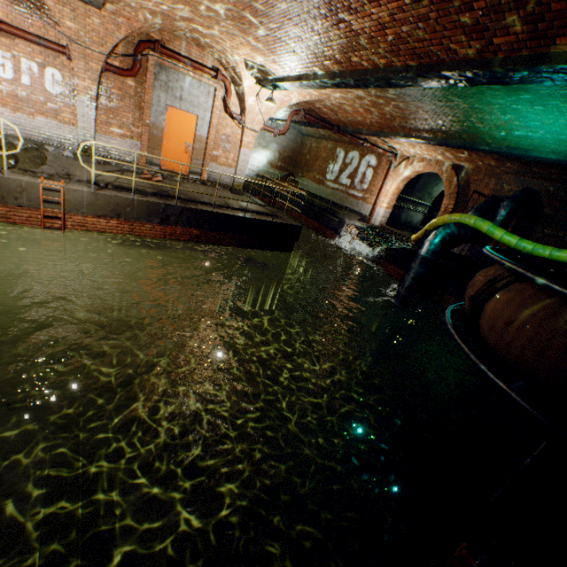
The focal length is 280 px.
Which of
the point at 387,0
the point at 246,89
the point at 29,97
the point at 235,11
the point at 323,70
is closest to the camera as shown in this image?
the point at 387,0

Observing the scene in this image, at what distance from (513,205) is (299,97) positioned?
30.2 feet

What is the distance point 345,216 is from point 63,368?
16.1m

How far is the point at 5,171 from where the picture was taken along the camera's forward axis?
689 centimetres

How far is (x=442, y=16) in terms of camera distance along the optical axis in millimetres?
3838

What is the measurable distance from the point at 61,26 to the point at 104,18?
1.13m

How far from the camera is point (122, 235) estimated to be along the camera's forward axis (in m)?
8.88

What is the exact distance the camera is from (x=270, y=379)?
1097 cm

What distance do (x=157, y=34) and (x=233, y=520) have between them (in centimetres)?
1352

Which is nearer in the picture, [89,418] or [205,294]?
[89,418]

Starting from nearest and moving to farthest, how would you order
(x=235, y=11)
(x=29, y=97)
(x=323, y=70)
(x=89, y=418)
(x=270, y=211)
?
1. (x=235, y=11)
2. (x=323, y=70)
3. (x=89, y=418)
4. (x=29, y=97)
5. (x=270, y=211)

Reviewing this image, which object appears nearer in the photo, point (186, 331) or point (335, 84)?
point (335, 84)

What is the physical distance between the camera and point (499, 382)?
291 cm

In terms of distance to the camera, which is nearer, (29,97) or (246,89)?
(29,97)

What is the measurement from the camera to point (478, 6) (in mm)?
3463

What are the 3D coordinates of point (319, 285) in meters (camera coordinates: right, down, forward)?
(2.31, 0.14, 18.23)

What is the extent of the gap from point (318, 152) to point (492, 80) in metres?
18.8

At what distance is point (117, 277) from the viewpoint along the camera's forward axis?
9414 millimetres

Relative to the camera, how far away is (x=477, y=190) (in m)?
13.0

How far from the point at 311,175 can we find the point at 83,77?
1655 cm

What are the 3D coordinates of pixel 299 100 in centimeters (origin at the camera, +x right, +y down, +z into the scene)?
(61, -686, 1063)

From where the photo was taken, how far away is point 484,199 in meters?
12.7

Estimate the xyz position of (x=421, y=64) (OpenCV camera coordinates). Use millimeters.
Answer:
(2384, -3795, 4906)
